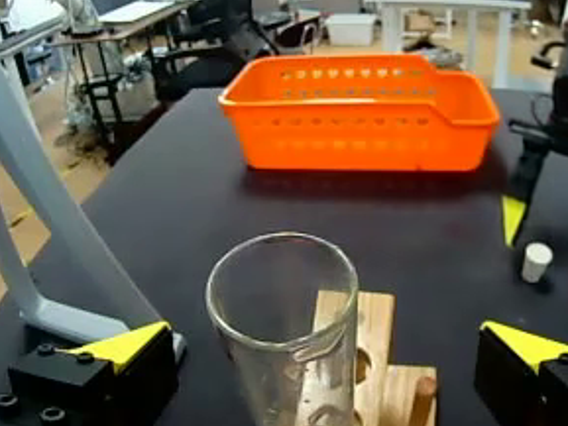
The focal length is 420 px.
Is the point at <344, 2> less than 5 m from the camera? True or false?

true

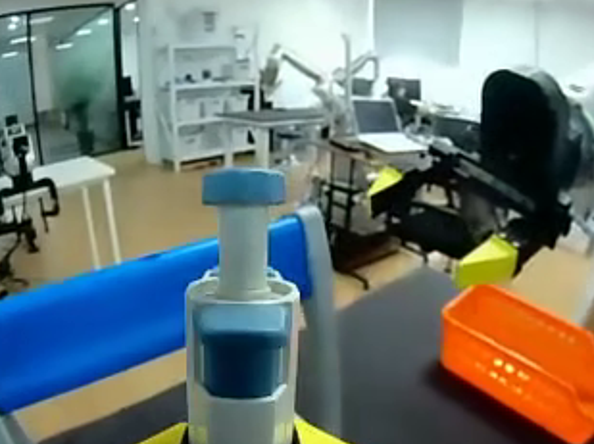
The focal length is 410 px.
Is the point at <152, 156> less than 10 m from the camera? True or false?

true

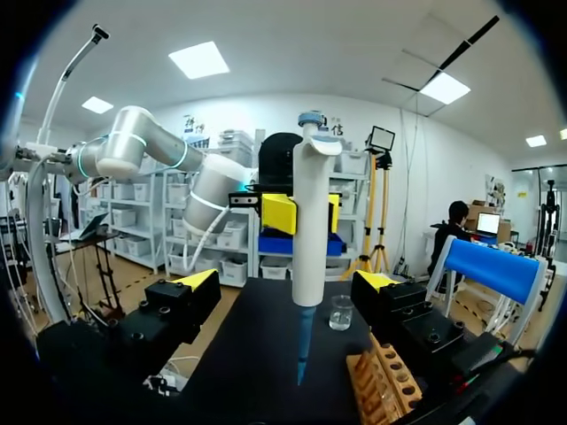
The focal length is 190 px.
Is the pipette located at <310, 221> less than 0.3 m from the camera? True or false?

true

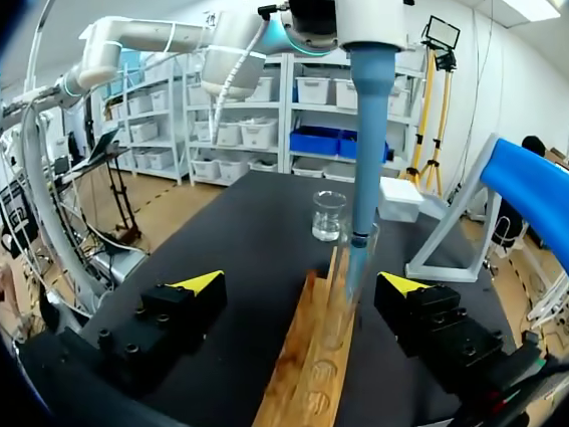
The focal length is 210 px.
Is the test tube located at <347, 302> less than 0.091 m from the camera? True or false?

false

